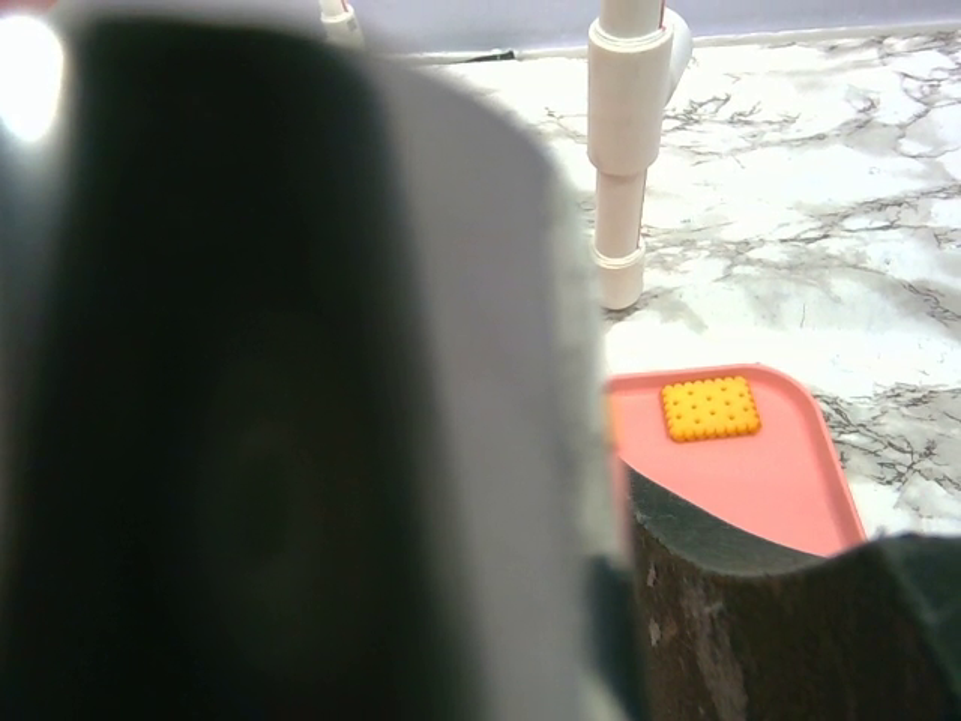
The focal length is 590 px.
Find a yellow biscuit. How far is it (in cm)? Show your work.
Pixel: (710, 407)
Endpoints: (665, 414), (756, 403)
Size in pixels = sqrt((756 - 665)**2 + (414 - 403)**2) = 92 px
True size ~ 4.8 cm
Distance = focal length * true size / size in pixels = 590 * 4.8 / 92 = 30.8 cm
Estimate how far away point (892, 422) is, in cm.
30.5
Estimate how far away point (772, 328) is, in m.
0.349
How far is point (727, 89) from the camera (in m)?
0.478
